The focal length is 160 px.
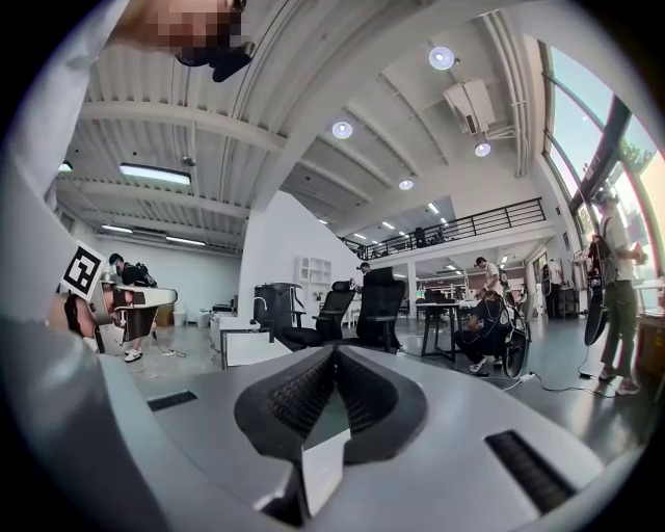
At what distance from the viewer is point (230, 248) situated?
4844 mm

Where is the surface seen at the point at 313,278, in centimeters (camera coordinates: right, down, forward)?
(-62.4, 29.1, 407.3)

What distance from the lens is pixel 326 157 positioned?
5.20m

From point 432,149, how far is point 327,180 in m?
4.30

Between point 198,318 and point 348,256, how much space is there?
17.613ft

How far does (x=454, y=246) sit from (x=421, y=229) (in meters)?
1.60

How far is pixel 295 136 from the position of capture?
128.5 cm

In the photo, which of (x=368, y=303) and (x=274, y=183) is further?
(x=274, y=183)

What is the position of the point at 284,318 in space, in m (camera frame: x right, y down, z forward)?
(-0.801, 0.767, 2.247)

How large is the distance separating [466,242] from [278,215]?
229.98 inches

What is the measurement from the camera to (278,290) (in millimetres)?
2277

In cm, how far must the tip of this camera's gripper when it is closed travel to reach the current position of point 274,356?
104.5

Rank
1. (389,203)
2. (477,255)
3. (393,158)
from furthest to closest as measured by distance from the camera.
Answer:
(389,203) > (393,158) > (477,255)

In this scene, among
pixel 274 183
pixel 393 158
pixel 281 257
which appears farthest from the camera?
pixel 393 158

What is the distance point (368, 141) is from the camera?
15.012 feet

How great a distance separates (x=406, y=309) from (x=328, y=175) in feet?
20.82

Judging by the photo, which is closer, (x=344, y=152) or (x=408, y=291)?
(x=344, y=152)

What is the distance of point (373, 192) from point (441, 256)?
427.8 centimetres

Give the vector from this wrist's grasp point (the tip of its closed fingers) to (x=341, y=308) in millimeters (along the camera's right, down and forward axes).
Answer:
(58, 420, 1700)

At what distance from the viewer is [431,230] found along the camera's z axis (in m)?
5.74

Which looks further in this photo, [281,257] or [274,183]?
[281,257]

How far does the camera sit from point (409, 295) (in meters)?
5.89

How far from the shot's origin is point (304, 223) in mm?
4083

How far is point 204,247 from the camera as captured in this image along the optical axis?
4.29 metres

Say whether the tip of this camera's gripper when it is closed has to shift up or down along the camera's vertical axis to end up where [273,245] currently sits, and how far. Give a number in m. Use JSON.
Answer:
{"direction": "up", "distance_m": 0.558}

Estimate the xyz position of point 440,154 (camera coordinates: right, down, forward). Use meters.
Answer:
(3.945, -4.363, 4.565)

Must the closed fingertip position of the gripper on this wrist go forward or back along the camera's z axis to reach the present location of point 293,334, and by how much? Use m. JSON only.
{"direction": "forward", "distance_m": 1.404}
